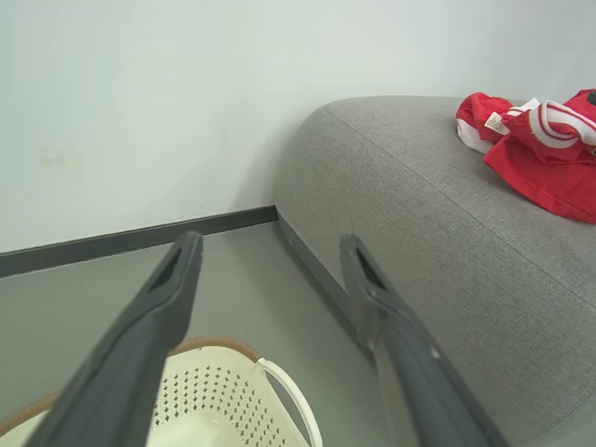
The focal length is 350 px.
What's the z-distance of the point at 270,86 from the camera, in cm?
58.6 cm
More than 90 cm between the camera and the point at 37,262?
no
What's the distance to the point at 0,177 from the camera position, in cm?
43.9 cm
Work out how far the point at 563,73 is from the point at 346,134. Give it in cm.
89.8 cm
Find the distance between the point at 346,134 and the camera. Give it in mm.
535 mm
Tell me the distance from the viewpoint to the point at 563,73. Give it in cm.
102.9 cm
